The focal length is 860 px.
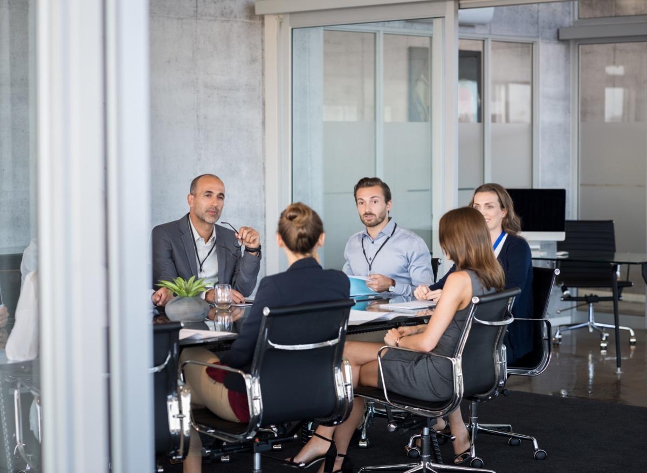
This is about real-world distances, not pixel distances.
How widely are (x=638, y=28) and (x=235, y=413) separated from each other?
704 centimetres

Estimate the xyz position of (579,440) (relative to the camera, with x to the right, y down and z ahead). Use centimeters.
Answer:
(147, 117, 495)

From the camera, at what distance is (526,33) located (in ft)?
29.3

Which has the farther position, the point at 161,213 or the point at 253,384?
the point at 161,213

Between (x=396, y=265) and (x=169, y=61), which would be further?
(x=169, y=61)

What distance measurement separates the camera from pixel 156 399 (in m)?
3.07

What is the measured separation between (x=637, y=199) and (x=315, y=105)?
3.99m

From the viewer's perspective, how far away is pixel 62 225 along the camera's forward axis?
6.85ft

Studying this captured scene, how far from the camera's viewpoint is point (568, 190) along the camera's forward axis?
931cm

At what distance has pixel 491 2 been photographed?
6.44 meters

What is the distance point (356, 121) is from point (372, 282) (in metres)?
2.73

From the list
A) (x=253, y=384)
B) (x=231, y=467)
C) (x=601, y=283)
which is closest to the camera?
(x=253, y=384)

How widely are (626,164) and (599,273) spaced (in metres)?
1.50

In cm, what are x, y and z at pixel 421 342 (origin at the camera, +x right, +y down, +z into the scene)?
(43, 46, 375)

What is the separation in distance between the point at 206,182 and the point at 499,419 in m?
2.37

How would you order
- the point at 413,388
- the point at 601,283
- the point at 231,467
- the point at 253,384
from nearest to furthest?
1. the point at 253,384
2. the point at 413,388
3. the point at 231,467
4. the point at 601,283

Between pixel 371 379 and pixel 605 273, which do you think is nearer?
pixel 371 379

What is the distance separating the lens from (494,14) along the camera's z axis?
8.87 meters

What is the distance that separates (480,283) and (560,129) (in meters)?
5.80

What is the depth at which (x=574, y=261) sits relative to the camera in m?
7.47

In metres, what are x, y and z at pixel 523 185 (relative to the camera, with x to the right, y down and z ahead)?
(2.11, -0.54, 9.11)

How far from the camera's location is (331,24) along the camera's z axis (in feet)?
23.1

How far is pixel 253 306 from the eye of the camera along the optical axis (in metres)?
3.30
